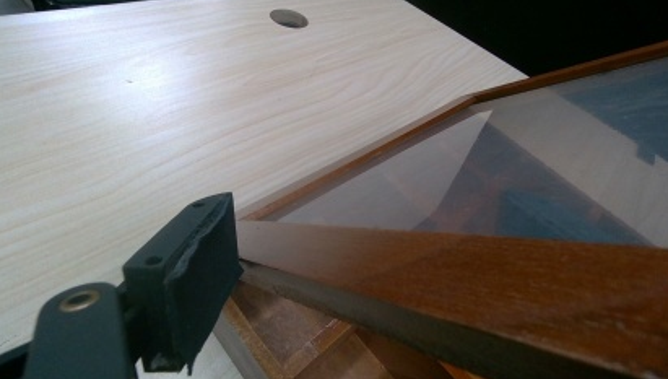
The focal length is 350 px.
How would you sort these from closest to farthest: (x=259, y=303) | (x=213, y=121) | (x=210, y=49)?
(x=259, y=303), (x=213, y=121), (x=210, y=49)

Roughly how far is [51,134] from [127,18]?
18.1 cm

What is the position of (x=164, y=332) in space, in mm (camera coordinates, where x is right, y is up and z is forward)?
(-31, -26, 64)

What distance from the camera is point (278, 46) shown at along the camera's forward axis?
40.2cm

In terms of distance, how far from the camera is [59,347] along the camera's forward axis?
51mm

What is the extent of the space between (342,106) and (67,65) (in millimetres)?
245

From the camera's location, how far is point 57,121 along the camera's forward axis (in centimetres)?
26.0

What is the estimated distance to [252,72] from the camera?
0.358 m

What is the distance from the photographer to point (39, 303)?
182 millimetres

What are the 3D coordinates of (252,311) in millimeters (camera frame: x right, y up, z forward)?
(-47, -70, 201)

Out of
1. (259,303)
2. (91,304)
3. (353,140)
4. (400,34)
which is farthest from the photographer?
(400,34)

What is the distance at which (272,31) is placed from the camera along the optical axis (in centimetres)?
42.0

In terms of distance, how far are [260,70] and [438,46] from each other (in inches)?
11.09

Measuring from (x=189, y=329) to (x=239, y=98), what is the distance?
28.8 cm

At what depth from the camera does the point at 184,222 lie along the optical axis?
8.0 centimetres

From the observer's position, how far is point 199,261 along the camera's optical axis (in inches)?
2.90

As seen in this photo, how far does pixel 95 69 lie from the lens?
306mm

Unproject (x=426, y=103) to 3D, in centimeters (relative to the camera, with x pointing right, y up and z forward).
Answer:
(10.5, 9.8, 40.1)

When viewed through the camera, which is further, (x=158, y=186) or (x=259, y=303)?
(x=158, y=186)

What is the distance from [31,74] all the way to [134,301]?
325mm

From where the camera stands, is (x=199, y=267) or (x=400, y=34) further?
(x=400, y=34)

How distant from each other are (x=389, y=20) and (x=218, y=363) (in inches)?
19.93

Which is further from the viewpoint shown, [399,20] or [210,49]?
[399,20]
